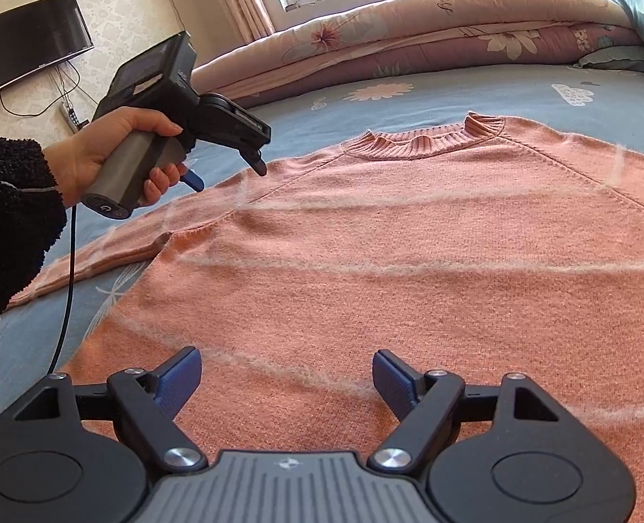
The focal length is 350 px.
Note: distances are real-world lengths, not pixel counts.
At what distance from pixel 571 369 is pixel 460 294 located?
78 millimetres

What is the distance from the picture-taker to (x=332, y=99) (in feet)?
2.393

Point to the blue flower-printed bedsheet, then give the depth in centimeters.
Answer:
(482, 87), 53.8 centimeters

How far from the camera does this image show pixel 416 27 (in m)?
0.720

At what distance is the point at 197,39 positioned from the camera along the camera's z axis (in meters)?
2.253

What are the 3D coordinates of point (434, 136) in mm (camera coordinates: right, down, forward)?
(136, -149, 395)

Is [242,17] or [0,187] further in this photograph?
[242,17]

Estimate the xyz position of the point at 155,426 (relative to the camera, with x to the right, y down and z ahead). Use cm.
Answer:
(-3.4, 3.4, 6.3)

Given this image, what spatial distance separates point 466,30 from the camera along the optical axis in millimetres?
688

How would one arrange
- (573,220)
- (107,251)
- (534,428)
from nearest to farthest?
(534,428) < (573,220) < (107,251)

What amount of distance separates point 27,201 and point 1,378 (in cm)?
25.7

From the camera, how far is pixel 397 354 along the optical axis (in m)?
0.173

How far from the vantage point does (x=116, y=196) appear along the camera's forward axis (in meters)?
0.230

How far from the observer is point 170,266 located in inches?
12.74

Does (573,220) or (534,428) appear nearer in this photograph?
(534,428)

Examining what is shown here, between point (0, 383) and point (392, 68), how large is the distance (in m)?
0.995

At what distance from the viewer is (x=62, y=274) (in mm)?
405

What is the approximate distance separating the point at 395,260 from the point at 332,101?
23.32 inches
